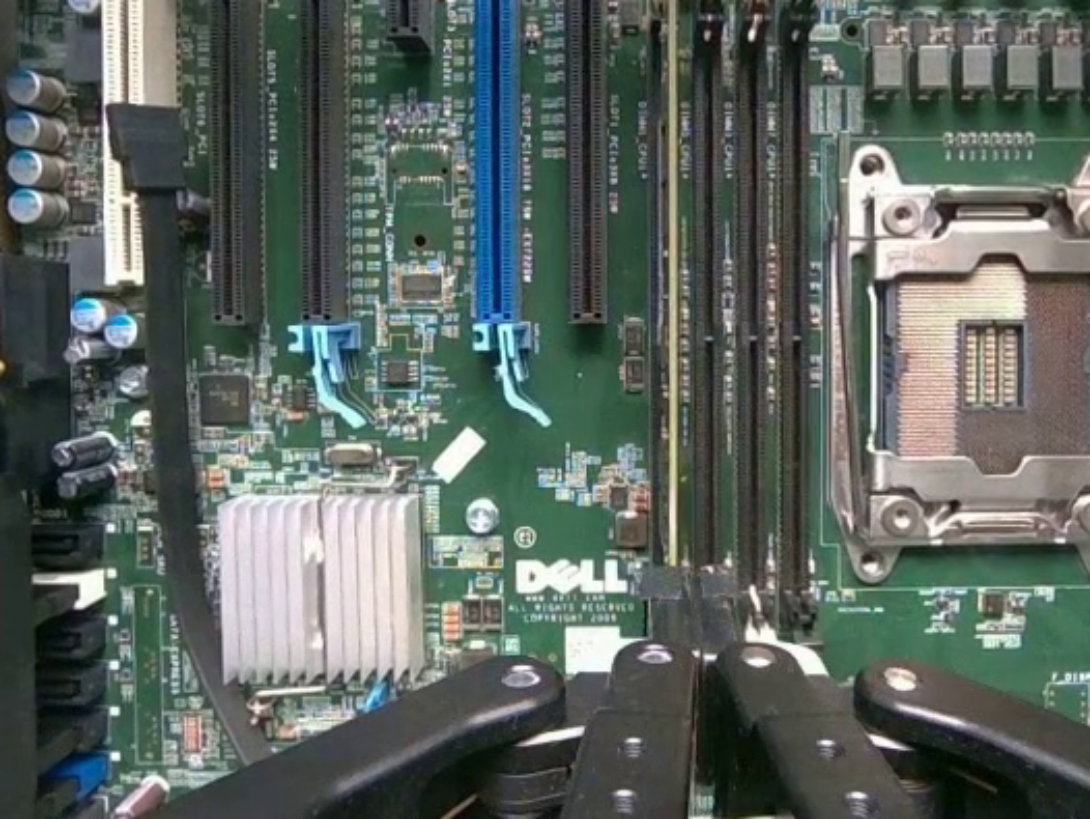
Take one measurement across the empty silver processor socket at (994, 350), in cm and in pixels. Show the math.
Physical span ~ 8.4 cm
Opposite edges: (994, 185), (994, 546)
Span in the image = 546 - 185 = 361 px
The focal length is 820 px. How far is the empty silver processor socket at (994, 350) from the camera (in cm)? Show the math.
Depth = focal length * physical span / span in the image = 820 * 8.4 / 361 = 19.1 cm
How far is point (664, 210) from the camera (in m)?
0.19
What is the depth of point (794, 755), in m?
0.08
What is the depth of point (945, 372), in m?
0.19
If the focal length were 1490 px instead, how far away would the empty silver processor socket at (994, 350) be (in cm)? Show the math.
Depth = focal length * physical span / span in the image = 1490 * 8.4 / 361 = 34.7 cm
